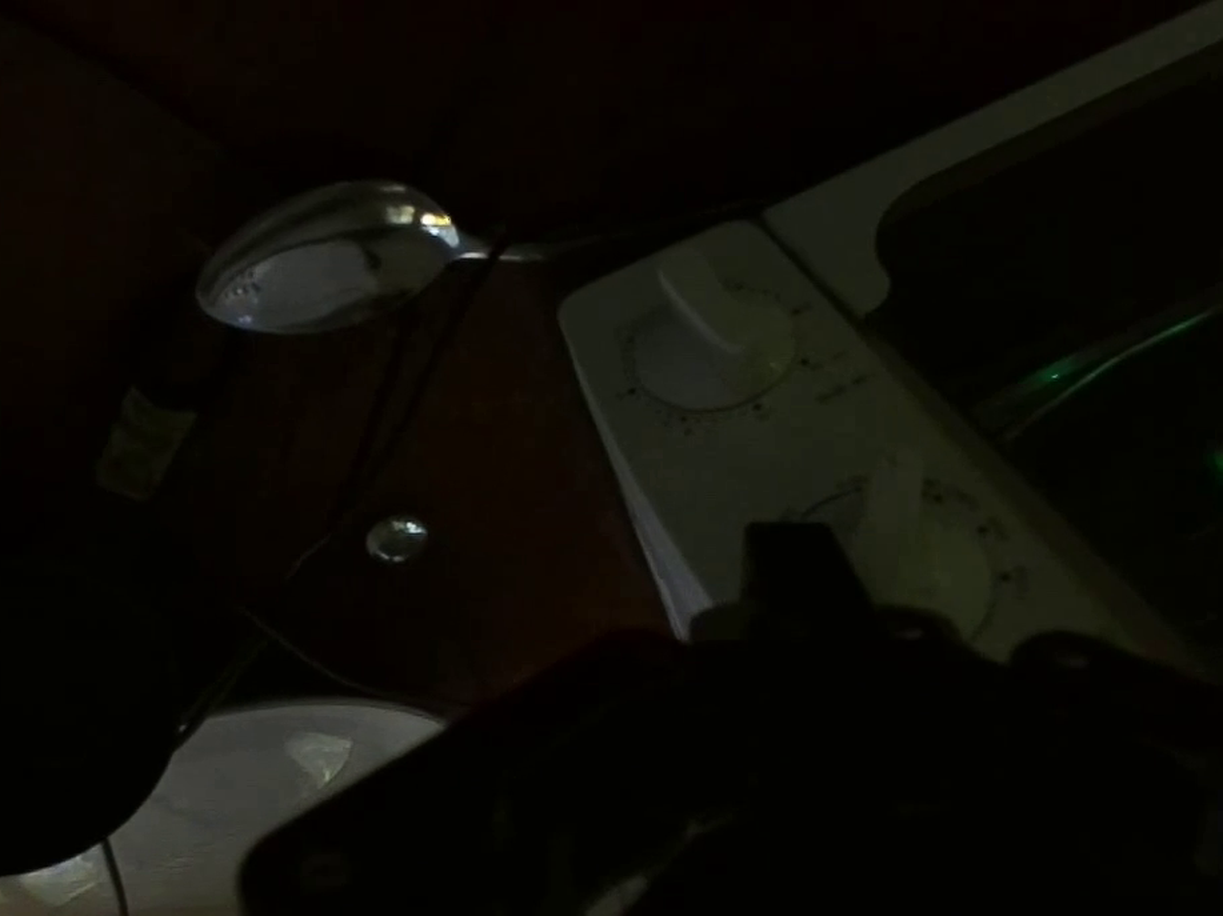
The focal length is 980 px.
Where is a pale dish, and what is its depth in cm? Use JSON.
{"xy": [279, 788], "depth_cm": 40.2}
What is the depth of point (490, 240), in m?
0.265
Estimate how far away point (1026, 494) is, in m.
0.198
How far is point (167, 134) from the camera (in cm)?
21.8
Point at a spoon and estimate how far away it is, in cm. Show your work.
Position in the image: (326, 262)
Endpoints: (210, 316), (439, 206)
Size in the image = √((439 - 210)² + (316 - 206)²) = 254 px
Real size ≈ 5.9 cm
Distance = focal length × real size / size in the image = 980 × 5.9 / 254 = 22.8 cm
